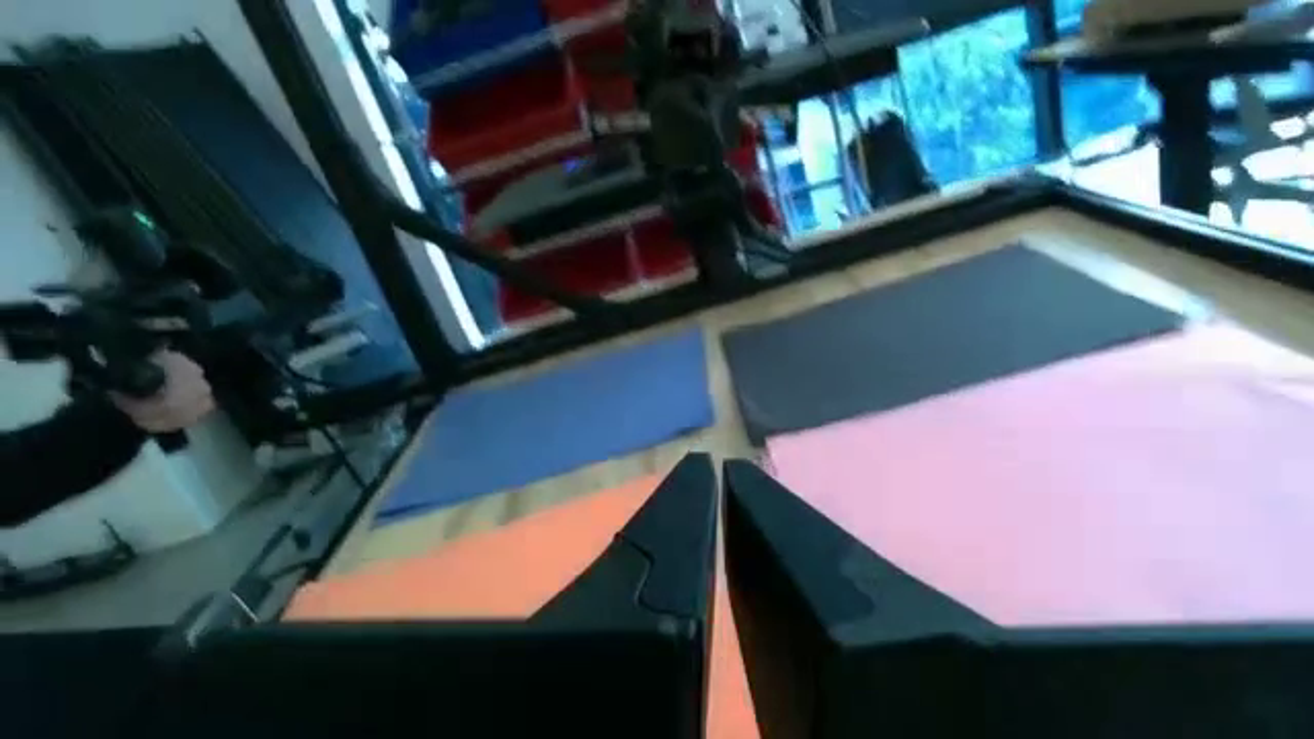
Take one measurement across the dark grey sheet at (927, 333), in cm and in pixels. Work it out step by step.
True size ≈ 30.9 cm
Edge pixels: (736, 388), (1101, 285)
Size in the image = √((1101 − 736)² + (388 − 285)²) = 379 px
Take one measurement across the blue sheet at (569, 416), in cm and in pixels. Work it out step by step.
True size ≈ 29.5 cm
Edge pixels: (412, 460), (706, 378)
Size in the image = √((706 − 412)² + (460 − 378)²) = 305 px
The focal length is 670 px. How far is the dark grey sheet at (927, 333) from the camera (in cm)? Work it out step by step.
Depth = focal length × true size / size in the image = 670 × 30.9 / 379 = 54.6 cm
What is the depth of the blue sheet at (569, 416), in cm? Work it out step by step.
Depth = focal length × true size / size in the image = 670 × 29.5 / 305 = 64.8 cm
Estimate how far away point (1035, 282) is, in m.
0.579
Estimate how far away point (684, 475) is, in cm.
9.4
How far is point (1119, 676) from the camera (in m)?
0.034
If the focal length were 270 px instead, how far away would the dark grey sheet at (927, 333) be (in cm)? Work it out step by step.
Depth = focal length × true size / size in the image = 270 × 30.9 / 379 = 22.0 cm
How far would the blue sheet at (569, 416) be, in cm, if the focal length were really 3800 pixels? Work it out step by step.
Depth = focal length × true size / size in the image = 3800 × 29.5 / 305 = 367.5 cm
